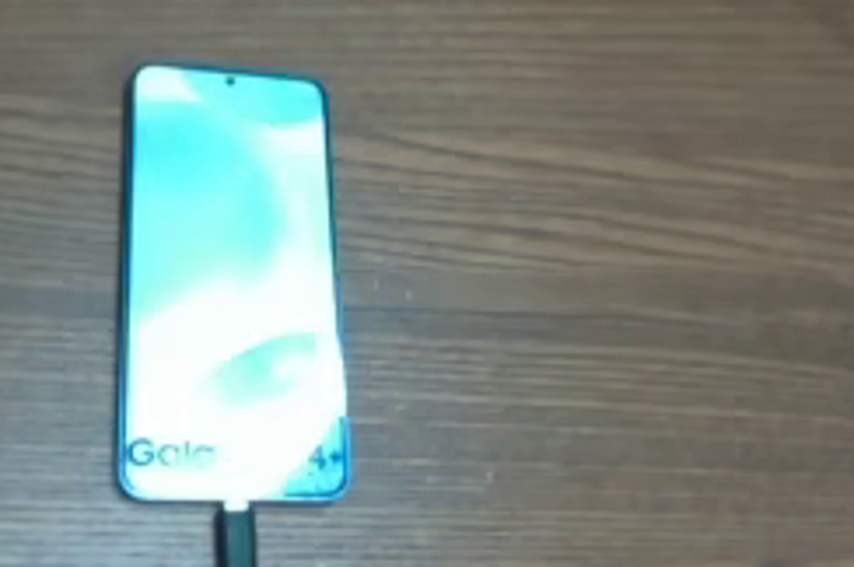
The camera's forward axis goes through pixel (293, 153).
Input: What are the coordinates, in meters, of the phone in a camera-centered frame with axes x right, y down, z forward?
Output: (-0.017, 0.073, 0.377)
